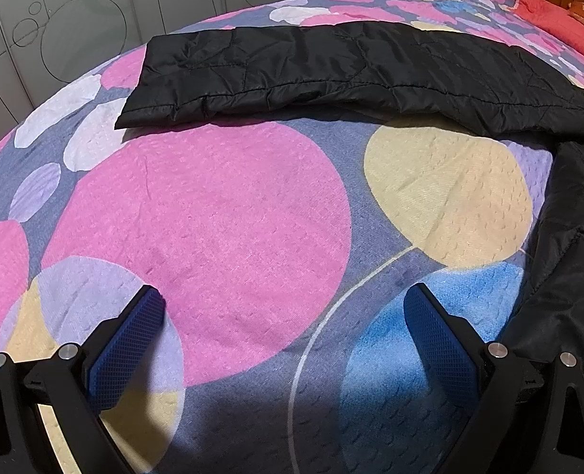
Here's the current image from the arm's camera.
(1) Locate the bedspread with one point. Not visible? Then just say skip.
Solution: (213, 210)
(2) Would you say the spot at pixel (310, 377) lies more than 0.066 meters from where the camera is? Answer yes or no.
Solution: yes
(3) How far are the spot at pixel (488, 41) and the spot at pixel (305, 209) from each other? No need to be exact.
Solution: 0.27 meters
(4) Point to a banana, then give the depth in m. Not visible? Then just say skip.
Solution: skip
